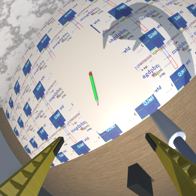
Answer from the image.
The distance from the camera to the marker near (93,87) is 0.373 m.
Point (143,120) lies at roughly 1.097 m from the camera.
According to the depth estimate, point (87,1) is 0.326 m from the camera.
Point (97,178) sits 1.457 m from the camera.
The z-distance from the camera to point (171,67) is 0.290 m.
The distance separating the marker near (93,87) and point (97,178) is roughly 1.893 m.
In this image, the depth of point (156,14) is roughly 0.261 m.
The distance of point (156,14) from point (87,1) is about 0.327 m.
